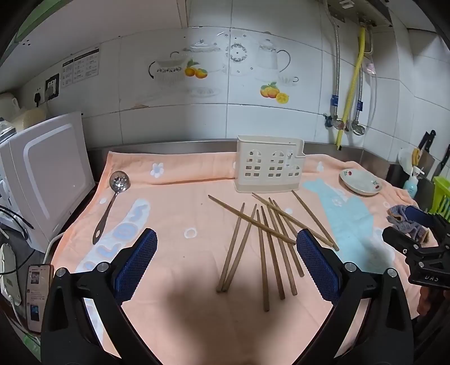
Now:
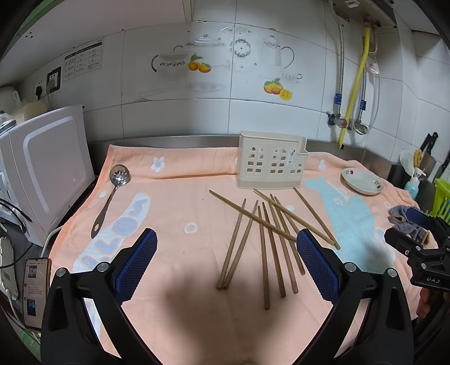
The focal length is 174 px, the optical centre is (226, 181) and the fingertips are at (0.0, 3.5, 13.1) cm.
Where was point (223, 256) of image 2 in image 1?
[223, 259]
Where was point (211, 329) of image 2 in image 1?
[211, 331]
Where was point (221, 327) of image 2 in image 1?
[222, 329]
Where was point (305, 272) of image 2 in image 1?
[304, 274]
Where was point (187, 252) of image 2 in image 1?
[187, 256]
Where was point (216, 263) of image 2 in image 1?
[216, 267]
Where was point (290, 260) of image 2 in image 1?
[289, 262]
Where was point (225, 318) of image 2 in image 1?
[226, 320]
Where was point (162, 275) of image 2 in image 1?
[162, 279]
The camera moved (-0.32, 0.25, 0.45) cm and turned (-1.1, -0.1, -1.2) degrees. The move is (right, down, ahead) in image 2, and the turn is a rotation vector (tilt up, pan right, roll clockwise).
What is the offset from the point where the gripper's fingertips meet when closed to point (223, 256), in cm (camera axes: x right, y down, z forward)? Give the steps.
In image 1: (223, 259)
Lens distortion: small
With the camera's turn undone = (223, 259) rotated by (1.1, 0.1, 1.2) degrees = (222, 255)
Disparity in x = 222 - 223 = -1 px, too small to triangulate
Depth by eye ≈ 26.6 cm
Right of the camera ≈ -0.5 cm
Down from the camera ≈ 12.3 cm
From the fingertips = (right, down, depth) - fingertips = (-0.5, 12.3, 26.6) - (0.0, 3.5, 13.1) = (-0.5, 8.8, 13.5) cm
Is that point where the fingertips would close? no
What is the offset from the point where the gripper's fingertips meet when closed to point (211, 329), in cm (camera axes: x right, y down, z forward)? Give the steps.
In image 1: (211, 331)
Lens distortion: too large to triangulate
Depth by eye ≈ 15.5 cm
Right of the camera ≈ -1.9 cm
Down from the camera ≈ 18.3 cm
From the fingertips = (right, down, depth) - fingertips = (-1.9, 18.3, 15.5) - (0.0, 3.5, 13.1) = (-1.9, 14.8, 2.4) cm
Is that point where the fingertips would close? no
